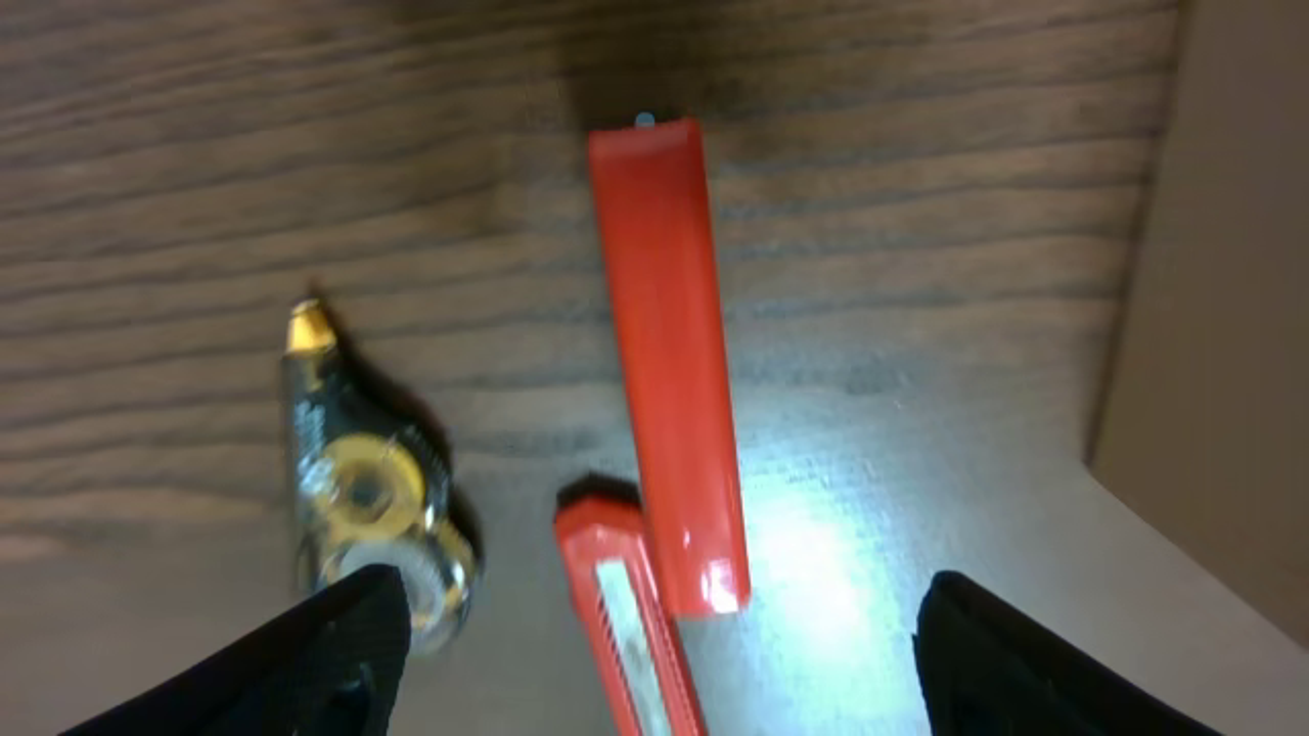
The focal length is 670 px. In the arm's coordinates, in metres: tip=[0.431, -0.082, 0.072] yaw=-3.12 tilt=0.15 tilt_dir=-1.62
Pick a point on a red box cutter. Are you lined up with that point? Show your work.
Red box cutter: at (657, 563)
Spot straight below the gripper: (653, 475)
Offset right in the image ≈ 0.002 m
Offset up in the image ≈ -0.021 m
Image right, in the arm's axes = (cos(yaw), sin(yaw)) = (cos(-3.12), sin(-3.12)) = (-1.000, -0.022)
Image up, in the arm's axes = (-sin(yaw), cos(yaw)) = (0.022, -1.000)
Move = offset right × image right + offset up × image up = 0.002 × (-1.000, -0.022) + (-0.021) × (0.022, -1.000) = (-0.002, 0.021) m
Target = tip + move = (0.431, -0.082) + (-0.002, 0.021) = (0.429, -0.061) m
Distance to move = √((-0.002)² + 0.021²) = 0.021 m
Lined up (within 0.02 m)? 0.021 ≥ 0.02, so no
